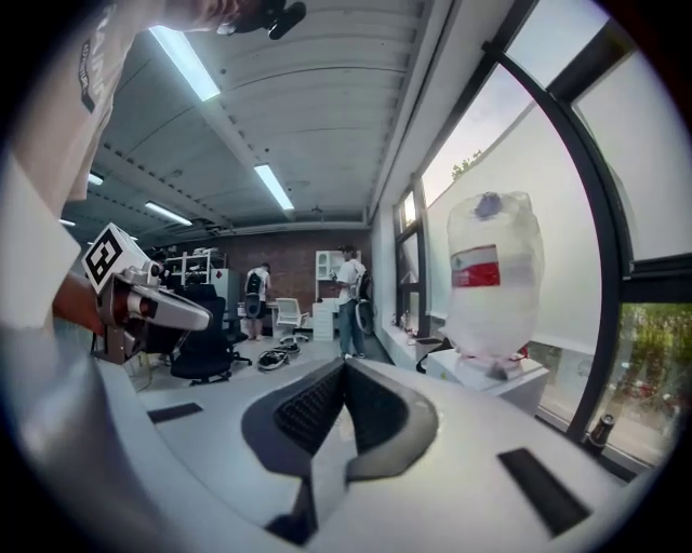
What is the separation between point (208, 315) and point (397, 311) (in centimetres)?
276.2

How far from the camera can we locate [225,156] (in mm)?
1607

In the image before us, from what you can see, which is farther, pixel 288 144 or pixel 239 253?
pixel 239 253

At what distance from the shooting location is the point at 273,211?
3.358m

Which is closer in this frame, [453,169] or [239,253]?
[453,169]

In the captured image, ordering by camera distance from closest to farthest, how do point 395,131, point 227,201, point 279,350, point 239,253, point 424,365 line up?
point 424,365, point 395,131, point 279,350, point 227,201, point 239,253

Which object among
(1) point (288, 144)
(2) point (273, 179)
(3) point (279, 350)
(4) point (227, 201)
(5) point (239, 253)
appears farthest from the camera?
(5) point (239, 253)

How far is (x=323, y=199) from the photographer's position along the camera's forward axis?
10.083 feet

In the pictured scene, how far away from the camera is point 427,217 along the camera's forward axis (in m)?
1.788

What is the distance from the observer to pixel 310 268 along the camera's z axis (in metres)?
3.680

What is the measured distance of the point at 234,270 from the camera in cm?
355.7

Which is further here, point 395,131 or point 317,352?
point 317,352

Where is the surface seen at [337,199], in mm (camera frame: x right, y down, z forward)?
(-207, -1638, 3111)

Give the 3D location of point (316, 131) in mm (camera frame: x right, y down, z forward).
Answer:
(-373, -1742, 1499)

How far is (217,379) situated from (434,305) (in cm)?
249.8

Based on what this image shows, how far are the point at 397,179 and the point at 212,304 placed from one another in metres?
2.749

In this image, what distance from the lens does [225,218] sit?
336.5 centimetres

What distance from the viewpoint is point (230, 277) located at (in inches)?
127.41

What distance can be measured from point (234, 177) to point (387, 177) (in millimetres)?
2448

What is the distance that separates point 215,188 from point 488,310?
12.289 feet

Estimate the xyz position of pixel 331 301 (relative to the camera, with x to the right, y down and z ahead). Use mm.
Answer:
(-338, 456, 3258)

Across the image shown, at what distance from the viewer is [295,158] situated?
1.909 meters

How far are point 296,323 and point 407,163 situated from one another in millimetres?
2989
